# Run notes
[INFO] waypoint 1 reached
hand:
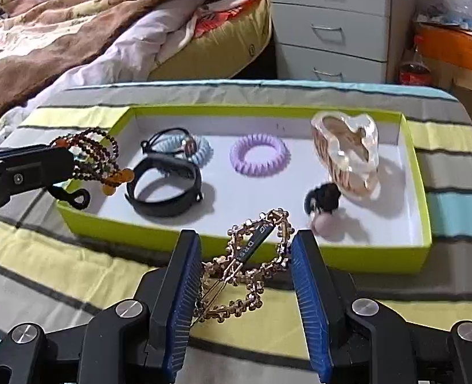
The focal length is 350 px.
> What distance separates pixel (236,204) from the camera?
In camera coordinates, pixel (236,204) has a depth of 28.1 cm.
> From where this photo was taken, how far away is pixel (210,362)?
The picture puts pixel (210,362) at a depth of 19.6 cm.
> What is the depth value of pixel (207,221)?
Seen from the camera, pixel (207,221) lies at a depth of 27.3 cm.
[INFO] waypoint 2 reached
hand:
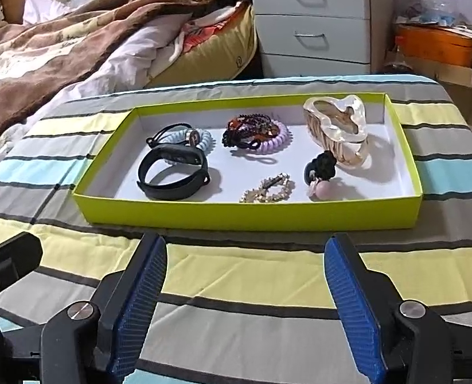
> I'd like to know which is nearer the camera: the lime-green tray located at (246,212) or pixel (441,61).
Of the two, the lime-green tray located at (246,212) and pixel (441,61), the one nearest the camera is the lime-green tray located at (246,212).
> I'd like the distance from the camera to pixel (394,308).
Measured from the camera, pixel (394,308) is 7.9 cm away.
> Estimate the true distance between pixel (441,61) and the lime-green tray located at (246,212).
Straight-line distance, pixel (441,61) to the lime-green tray located at (246,212): 110.6 cm.
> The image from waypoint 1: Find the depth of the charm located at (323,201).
The picture puts the charm located at (323,201) at a depth of 24.2 cm.
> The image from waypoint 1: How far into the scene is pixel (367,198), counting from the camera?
Along the camera's viewing axis, pixel (367,198) is 26.8 cm out.
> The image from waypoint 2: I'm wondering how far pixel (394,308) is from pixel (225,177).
The real-world distance between pixel (225,177) and pixel (394,308) is approximately 24.2 cm.
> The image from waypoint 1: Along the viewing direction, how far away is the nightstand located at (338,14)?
The nightstand located at (338,14) is at a depth of 88.4 cm.
